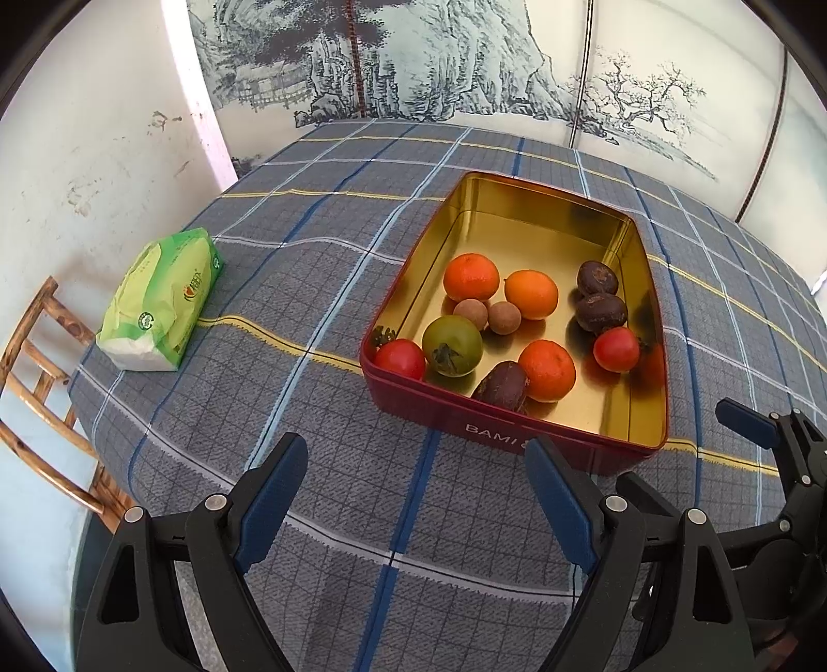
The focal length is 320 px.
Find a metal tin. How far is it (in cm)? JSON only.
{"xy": [517, 424], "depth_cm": 14.2}
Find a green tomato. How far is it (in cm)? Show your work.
Location: (451, 345)
Endpoints: (441, 317), (465, 375)
Apparent span = sqrt((465 - 441)^2 + (375 - 317)^2) = 63 px
Physical span: about 3.7 cm
Depth = focal length * physical span / apparent span = 320 * 3.7 / 63 = 18.8 cm
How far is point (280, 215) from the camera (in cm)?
32.8
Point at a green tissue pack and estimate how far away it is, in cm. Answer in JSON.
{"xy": [161, 305], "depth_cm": 19.7}
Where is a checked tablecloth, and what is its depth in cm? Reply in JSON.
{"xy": [290, 290], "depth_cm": 24.0}
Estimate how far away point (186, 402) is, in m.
0.177
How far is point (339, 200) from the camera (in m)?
0.334
